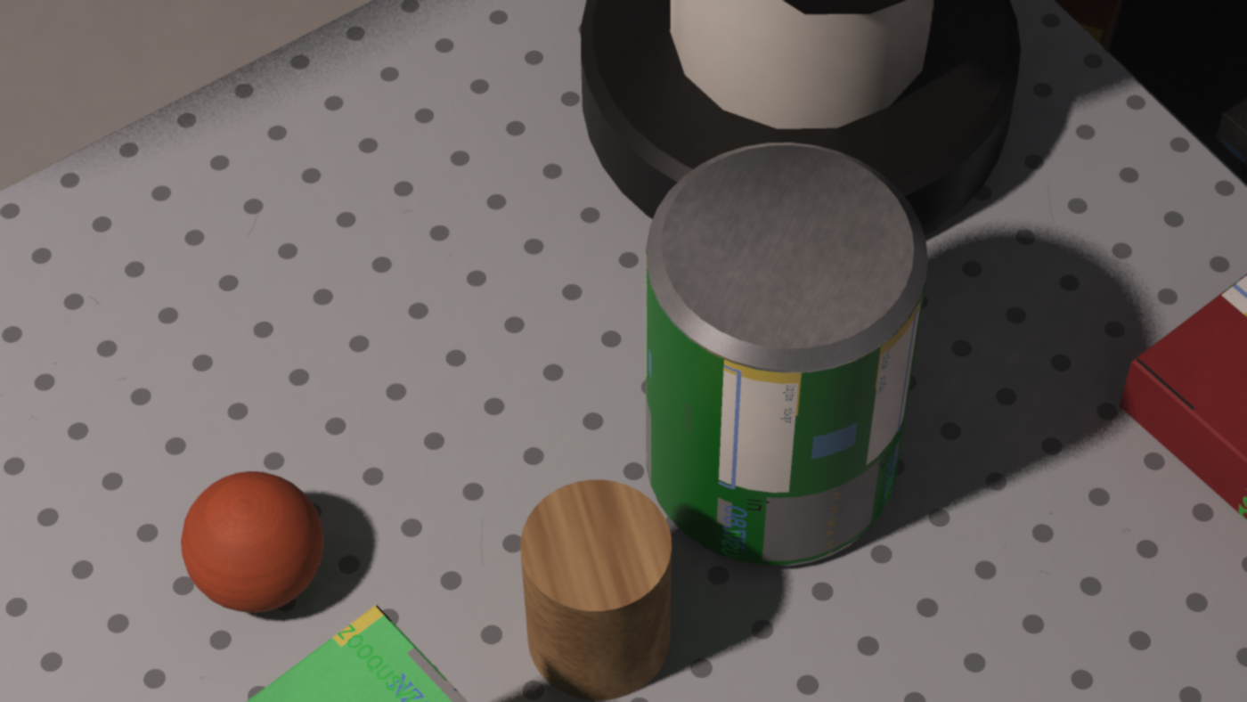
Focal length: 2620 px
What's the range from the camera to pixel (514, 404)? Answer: 0.789 metres
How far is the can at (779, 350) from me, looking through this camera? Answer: 0.668 metres
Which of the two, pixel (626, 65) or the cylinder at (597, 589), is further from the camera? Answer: pixel (626, 65)
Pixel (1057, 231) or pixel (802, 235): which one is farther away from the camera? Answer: pixel (1057, 231)
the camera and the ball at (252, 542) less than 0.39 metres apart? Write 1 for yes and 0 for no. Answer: 0
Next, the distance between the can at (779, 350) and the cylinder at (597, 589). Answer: 0.083 metres
